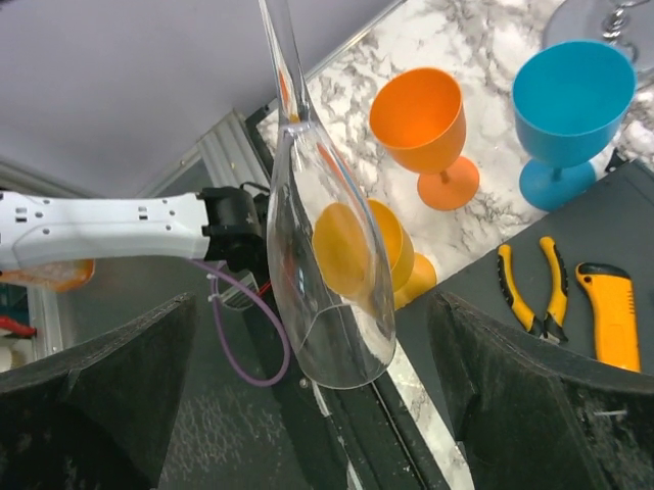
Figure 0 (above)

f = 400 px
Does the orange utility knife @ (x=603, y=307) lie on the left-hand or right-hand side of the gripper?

Right.

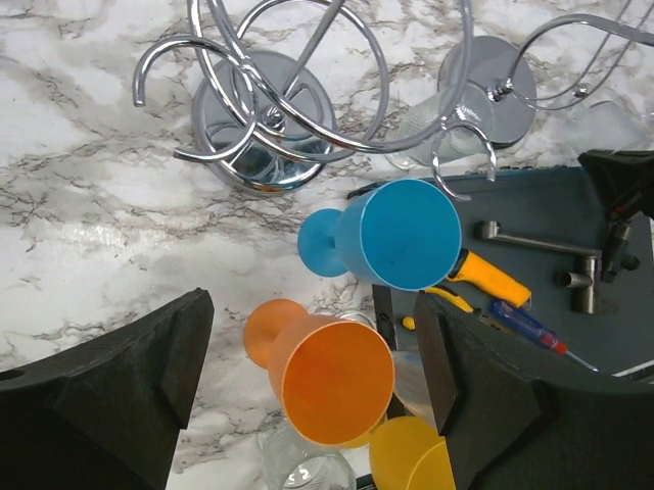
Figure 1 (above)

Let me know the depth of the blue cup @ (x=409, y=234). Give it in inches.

13.6 inches.

